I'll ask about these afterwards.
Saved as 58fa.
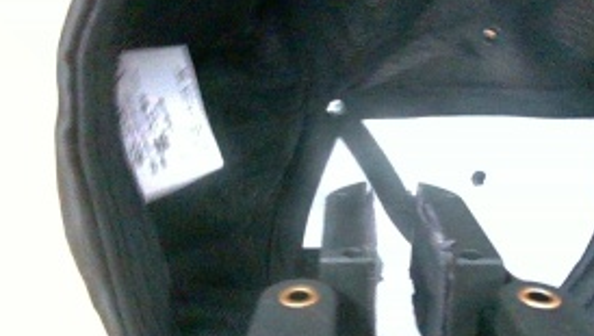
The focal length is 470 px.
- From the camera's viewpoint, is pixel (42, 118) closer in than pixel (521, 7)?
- no
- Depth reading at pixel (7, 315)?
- 23.4 centimetres
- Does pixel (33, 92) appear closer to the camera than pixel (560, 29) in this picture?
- no
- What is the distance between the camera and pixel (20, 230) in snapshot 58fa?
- 26.1 centimetres
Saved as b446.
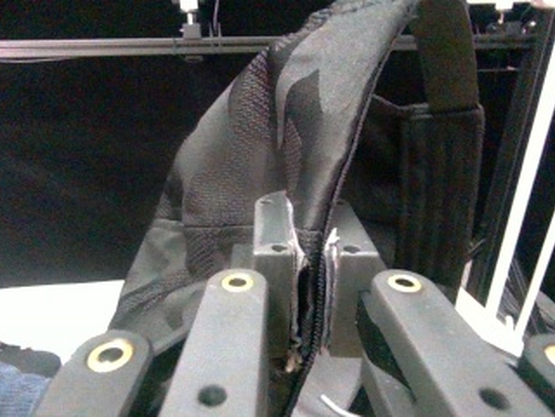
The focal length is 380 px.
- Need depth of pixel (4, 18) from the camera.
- 89.9 centimetres
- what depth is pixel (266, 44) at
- 101.4 centimetres
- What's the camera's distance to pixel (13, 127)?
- 105.7 centimetres
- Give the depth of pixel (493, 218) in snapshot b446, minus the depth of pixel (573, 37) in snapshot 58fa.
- 114.7 centimetres
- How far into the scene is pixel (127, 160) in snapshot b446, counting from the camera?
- 116.6 centimetres
